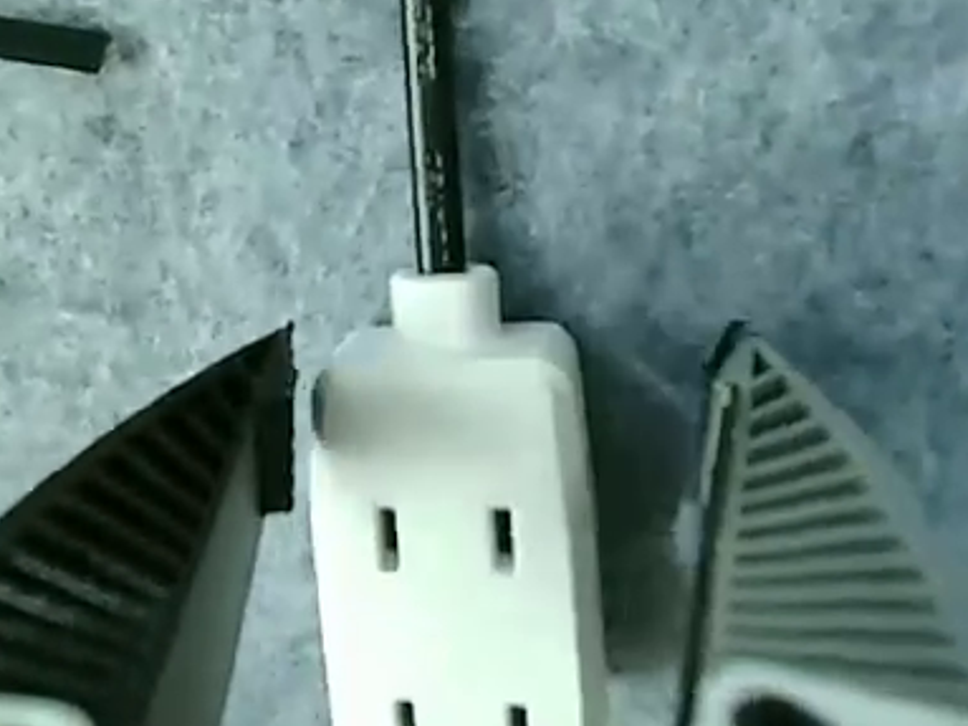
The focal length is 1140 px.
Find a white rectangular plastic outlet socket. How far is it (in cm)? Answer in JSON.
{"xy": [456, 590], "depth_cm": 12.3}
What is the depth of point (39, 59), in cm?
13.2
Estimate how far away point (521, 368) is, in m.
0.120
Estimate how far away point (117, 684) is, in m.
0.083
